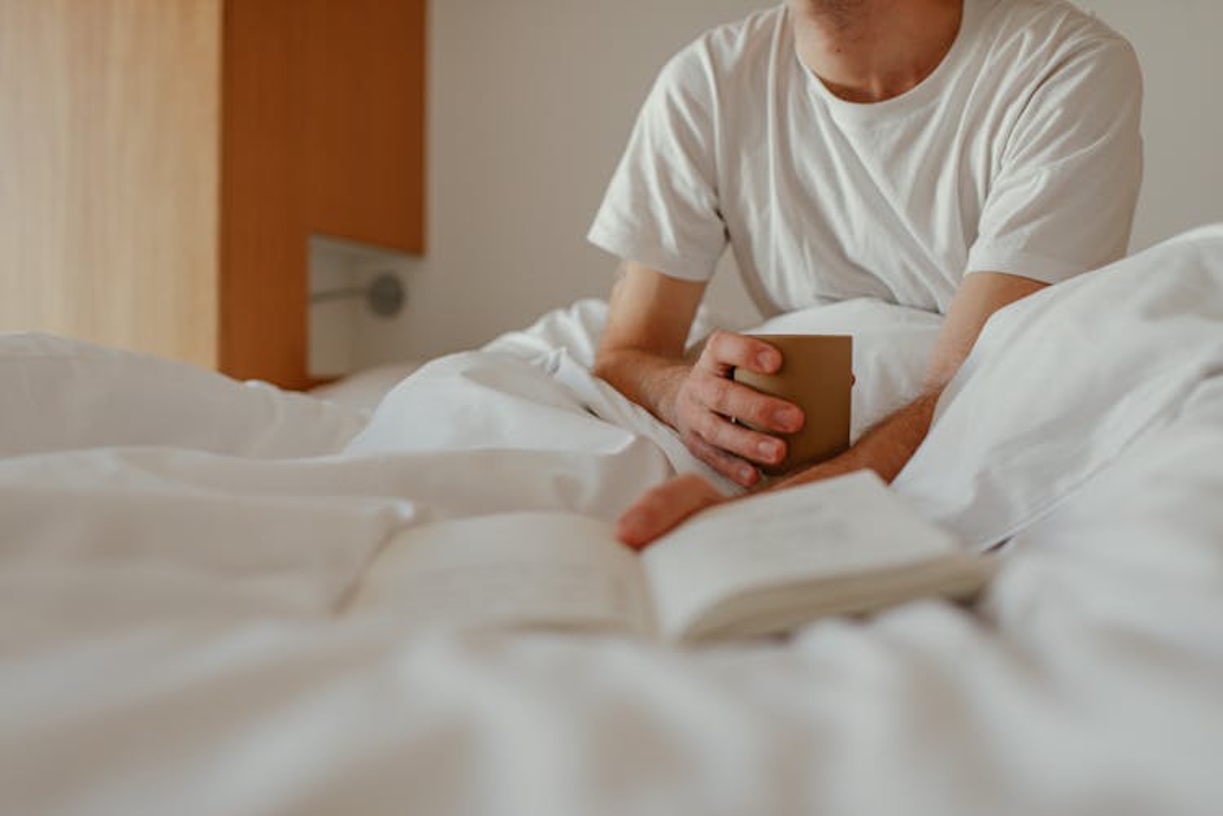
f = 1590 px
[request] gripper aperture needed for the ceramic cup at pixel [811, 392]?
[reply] Somewhere near 0.080 meters.
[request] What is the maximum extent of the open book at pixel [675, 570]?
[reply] I make the open book at pixel [675, 570] about 0.286 meters.
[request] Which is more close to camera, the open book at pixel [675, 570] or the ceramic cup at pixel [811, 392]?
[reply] the open book
